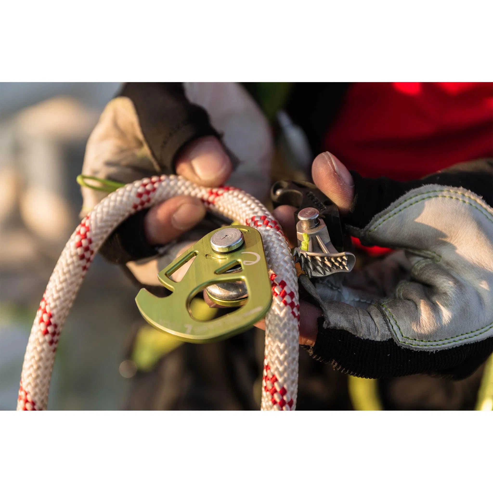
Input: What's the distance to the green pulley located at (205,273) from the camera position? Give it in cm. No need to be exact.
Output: 21cm, roughly.
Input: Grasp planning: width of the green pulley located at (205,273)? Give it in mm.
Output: My estimate is 49mm.
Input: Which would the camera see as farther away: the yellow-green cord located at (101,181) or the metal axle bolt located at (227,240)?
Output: The more distant is the yellow-green cord.
